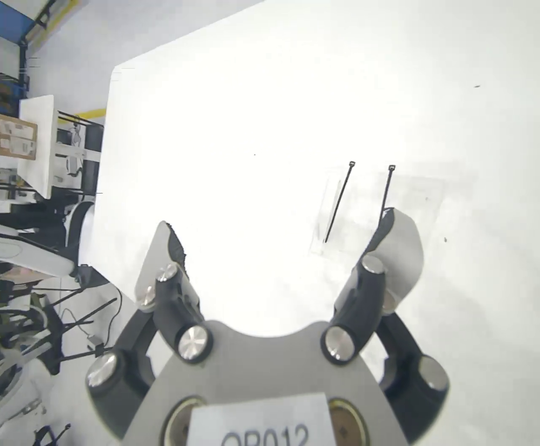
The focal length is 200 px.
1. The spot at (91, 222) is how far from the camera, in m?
1.44
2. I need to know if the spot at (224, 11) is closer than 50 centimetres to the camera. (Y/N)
N
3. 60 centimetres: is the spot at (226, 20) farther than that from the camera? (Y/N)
N
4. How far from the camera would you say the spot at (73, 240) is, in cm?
147
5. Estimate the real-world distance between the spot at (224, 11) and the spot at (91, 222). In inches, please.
68
